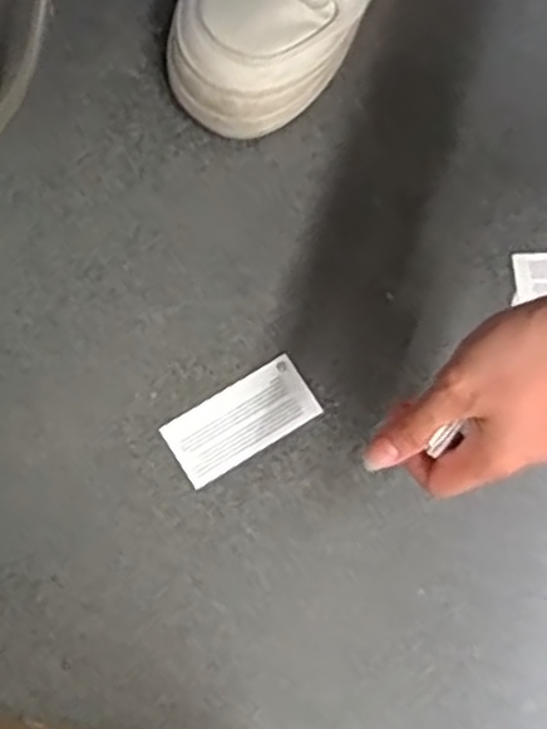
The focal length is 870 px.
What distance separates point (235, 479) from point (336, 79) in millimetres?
254

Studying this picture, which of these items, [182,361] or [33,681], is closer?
[33,681]

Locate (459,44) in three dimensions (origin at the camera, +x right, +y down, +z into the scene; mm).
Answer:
(114, -199, 562)

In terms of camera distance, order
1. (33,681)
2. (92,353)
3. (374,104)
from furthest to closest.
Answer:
(374,104), (92,353), (33,681)

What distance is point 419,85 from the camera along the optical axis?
21.78 inches

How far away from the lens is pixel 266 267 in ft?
1.684

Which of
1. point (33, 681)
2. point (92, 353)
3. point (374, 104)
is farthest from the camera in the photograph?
point (374, 104)

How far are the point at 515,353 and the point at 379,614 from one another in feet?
0.584

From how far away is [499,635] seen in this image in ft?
1.543

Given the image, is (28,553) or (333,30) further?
(333,30)

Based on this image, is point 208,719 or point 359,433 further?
point 359,433

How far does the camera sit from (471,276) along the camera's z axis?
0.526m

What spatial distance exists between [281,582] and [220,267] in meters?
0.184

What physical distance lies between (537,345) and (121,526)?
0.237 meters

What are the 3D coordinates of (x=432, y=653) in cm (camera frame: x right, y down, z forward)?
(8.3, 15.4, 46.4)

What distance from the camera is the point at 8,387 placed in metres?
0.477

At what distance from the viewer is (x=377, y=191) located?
1.749 ft

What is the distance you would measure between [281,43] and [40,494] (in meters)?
0.284

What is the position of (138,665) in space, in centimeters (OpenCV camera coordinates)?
(-7.2, 16.0, 44.7)

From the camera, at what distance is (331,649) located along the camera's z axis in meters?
0.459

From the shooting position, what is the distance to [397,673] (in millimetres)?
459

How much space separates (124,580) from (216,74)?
28.4 centimetres

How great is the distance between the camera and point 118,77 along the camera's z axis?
0.536m
